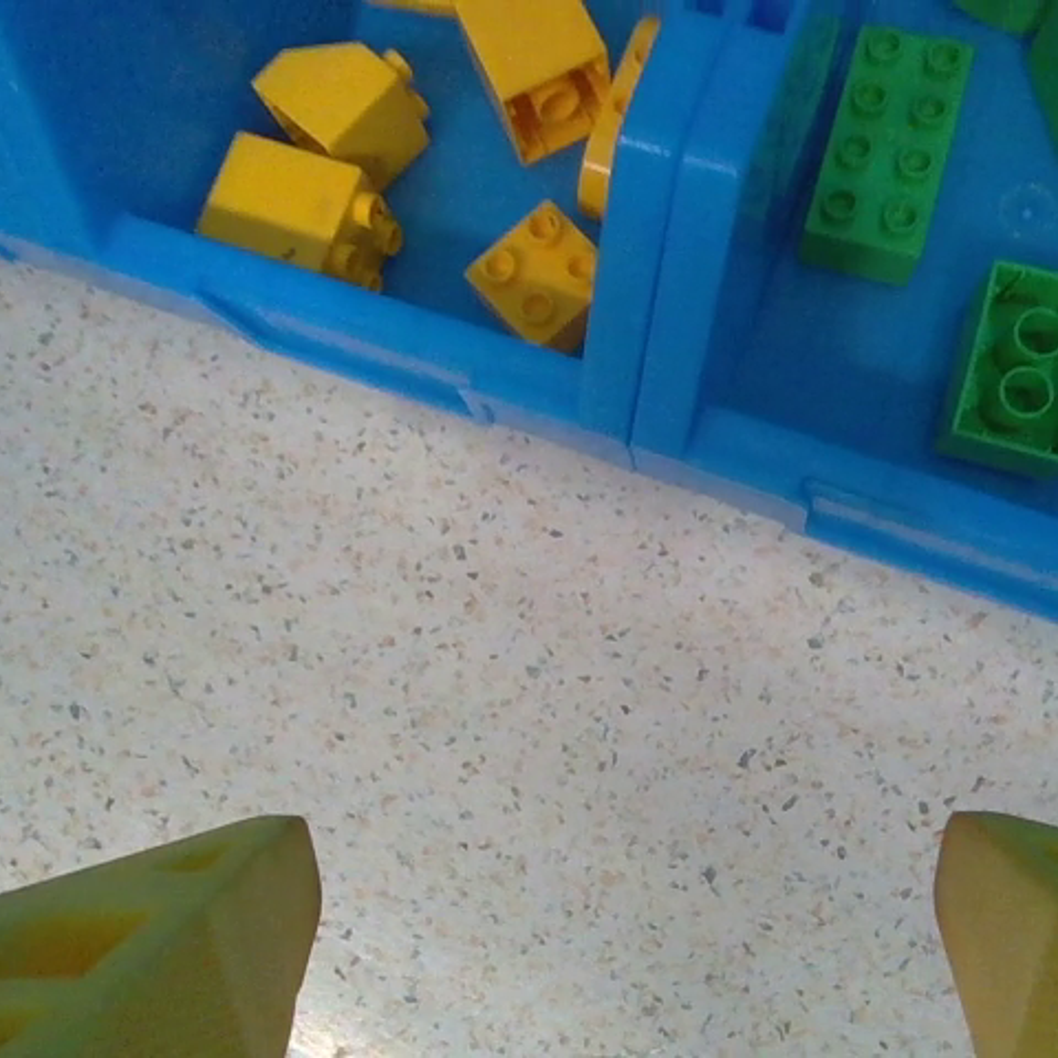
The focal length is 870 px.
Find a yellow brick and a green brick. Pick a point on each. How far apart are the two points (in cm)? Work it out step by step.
Yellow brick: pixel (536, 49), depth ≈ 23.2 cm
Green brick: pixel (895, 122), depth ≈ 23.2 cm
Offset across the image ≈ 9.9 cm
Depth offset = 23.2 - 23.2 = 0.0 cm
Distance = sqrt(offset across the image^2 + depth offset^2) = sqrt(9.9^2 + 0.0^2) = 9.9 cm
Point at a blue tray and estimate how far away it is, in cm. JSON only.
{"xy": [792, 395], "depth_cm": 24.4}
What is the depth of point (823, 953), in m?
0.22
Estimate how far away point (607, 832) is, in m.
0.23
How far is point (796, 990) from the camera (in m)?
0.22
